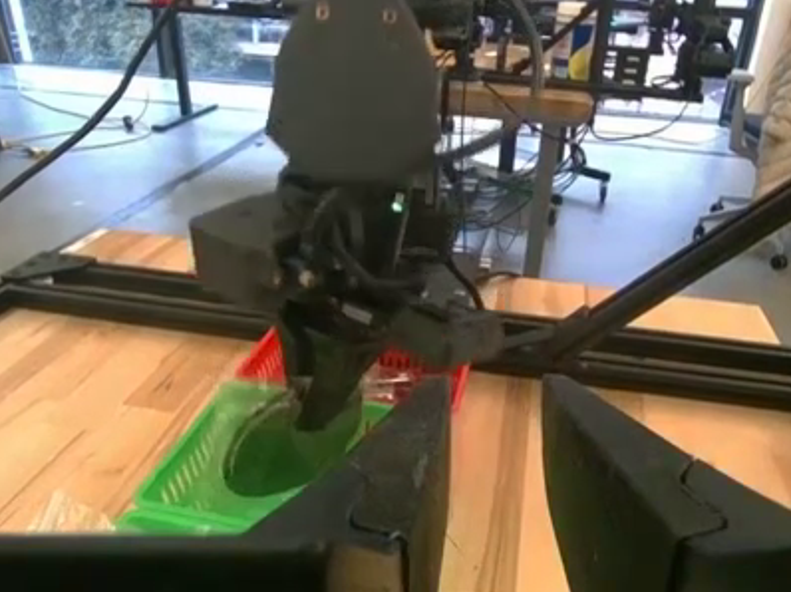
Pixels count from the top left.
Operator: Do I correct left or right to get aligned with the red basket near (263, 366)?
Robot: Left.
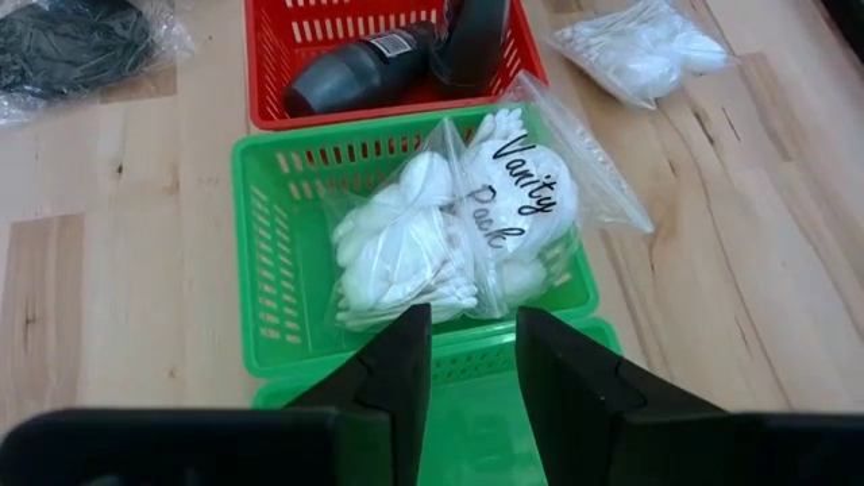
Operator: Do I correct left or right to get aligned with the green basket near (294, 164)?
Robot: Left.
